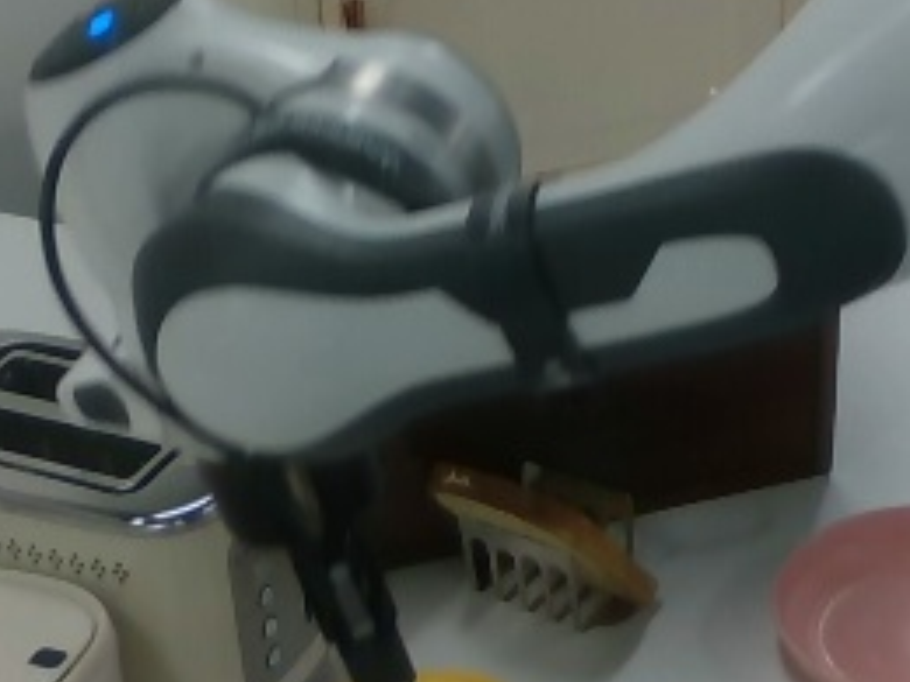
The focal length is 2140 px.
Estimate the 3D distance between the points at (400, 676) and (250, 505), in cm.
10.8
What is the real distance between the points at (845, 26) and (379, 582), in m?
0.367
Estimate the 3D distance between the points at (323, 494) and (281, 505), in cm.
1.8
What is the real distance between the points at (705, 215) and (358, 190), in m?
0.131
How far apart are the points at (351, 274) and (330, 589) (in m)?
0.247
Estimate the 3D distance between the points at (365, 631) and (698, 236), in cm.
30.1
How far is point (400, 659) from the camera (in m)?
0.897
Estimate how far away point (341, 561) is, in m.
0.890
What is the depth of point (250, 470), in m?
0.868
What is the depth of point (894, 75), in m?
0.619
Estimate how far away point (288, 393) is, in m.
0.693
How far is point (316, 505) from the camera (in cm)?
87.4
